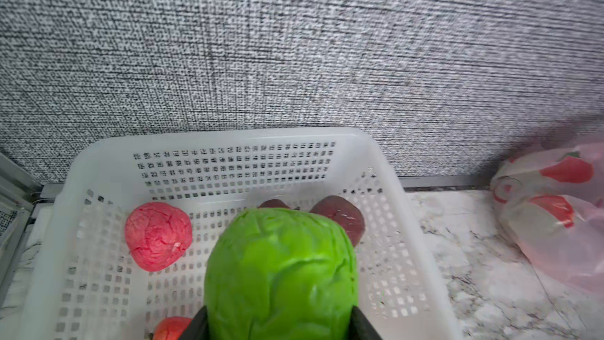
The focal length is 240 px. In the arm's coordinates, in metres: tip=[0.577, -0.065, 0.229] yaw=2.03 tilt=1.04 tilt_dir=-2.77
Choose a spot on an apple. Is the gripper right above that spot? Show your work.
Apple: at (280, 298)
Going straight down, the gripper lands at: (275, 317)
Gap right in the picture: about -0.002 m
Gap up in the picture: about 0.002 m
Picture right, in the arm's axes = (cos(yaw), sin(yaw)) = (cos(2.03), sin(2.03)) = (-0.443, 0.896)
Picture up, in the arm's axes = (-sin(yaw), cos(yaw)) = (-0.896, -0.443)
Move = gap right * picture right + gap up * picture up = -0.002 * (-0.443, 0.896) + 0.002 * (-0.896, -0.443) = (-0.001, -0.003) m
Goal = tip + move = (0.577, -0.065) + (-0.001, -0.003) = (0.576, -0.068) m
Length of the move = sqrt((-0.001)^2 + (-0.003)^2) = 0.003 m
Lined up (within 0.02 m)? 0.003 < 0.02, so yes
